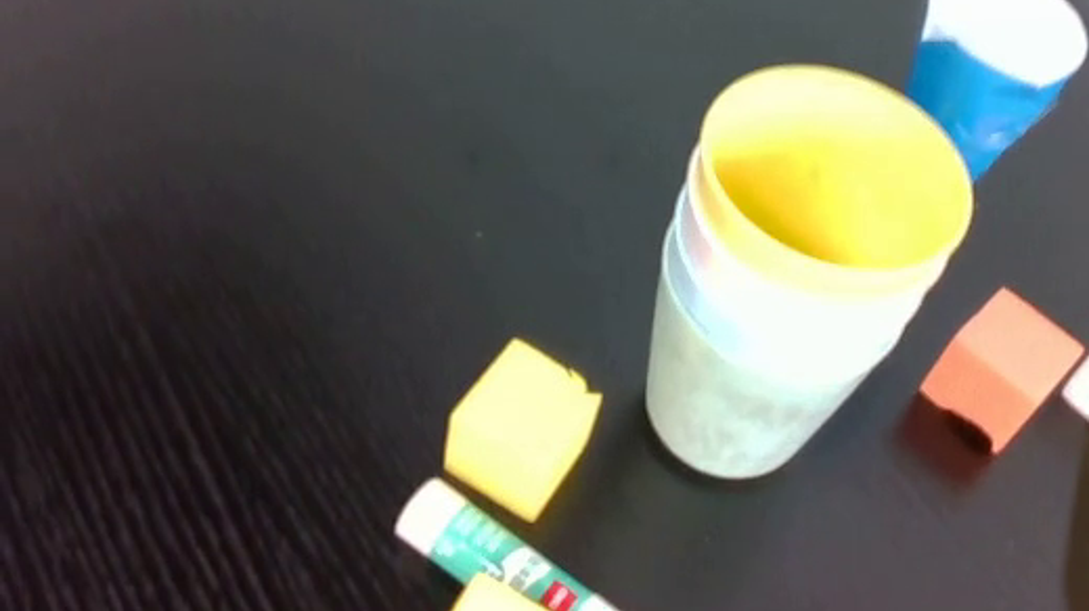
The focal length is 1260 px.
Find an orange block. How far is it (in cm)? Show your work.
Pixel: (1012, 356)
Edge pixels: (960, 417), (1043, 315)
Size in the image = sqrt((1043 - 960)**2 + (417 - 315)**2) = 132 px
Real size ~ 4.7 cm
Distance from the camera = focal length * real size / size in the image = 1260 * 4.7 / 132 = 44.9 cm
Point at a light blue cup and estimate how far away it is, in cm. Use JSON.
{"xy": [1002, 44], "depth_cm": 40.4}
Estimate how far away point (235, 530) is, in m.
0.375
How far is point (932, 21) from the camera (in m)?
0.415
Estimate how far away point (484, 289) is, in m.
0.445
